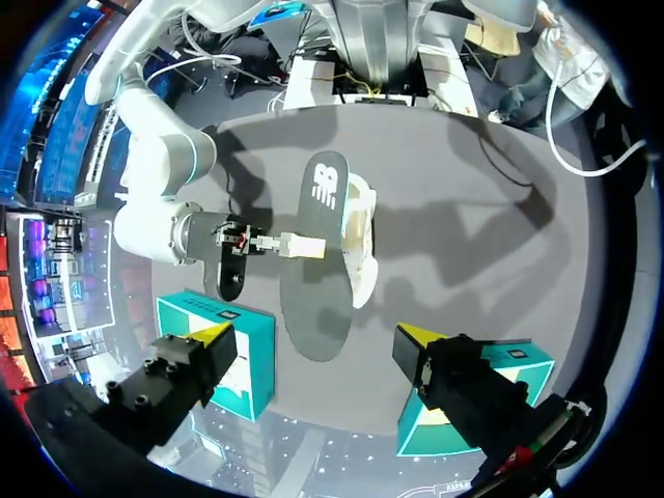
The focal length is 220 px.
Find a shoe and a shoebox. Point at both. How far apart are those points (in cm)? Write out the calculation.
Shoe: at (360, 201), depth ~ 42.7 cm
Shoebox: at (185, 311), depth ~ 49.3 cm
Gap across the image ~ 52.3 cm
Depth gap = 49.3 - 42.7 = 6.6 cm
Distance = sqrt(gap across the image**2 + depth gap**2) = sqrt(52.3**2 + 6.6**2) = 52.7 cm
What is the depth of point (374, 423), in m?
0.499
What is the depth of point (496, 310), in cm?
42.4
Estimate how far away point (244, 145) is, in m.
0.598
